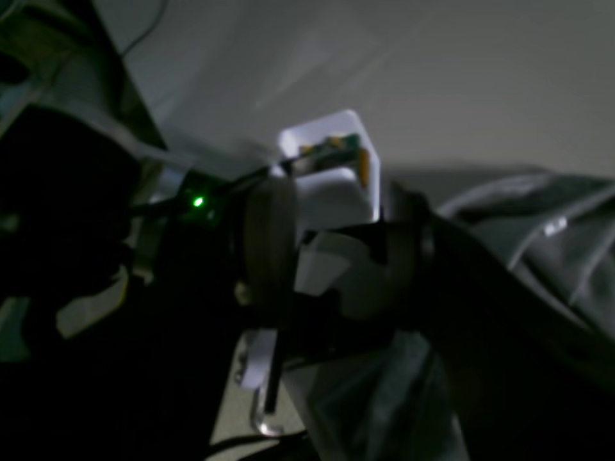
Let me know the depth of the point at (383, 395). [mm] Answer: 213
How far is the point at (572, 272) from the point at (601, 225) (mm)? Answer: 34
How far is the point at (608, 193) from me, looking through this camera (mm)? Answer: 189
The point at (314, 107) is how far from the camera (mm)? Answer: 306
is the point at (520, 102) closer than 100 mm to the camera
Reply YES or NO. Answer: NO
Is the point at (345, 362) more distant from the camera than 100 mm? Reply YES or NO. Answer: YES
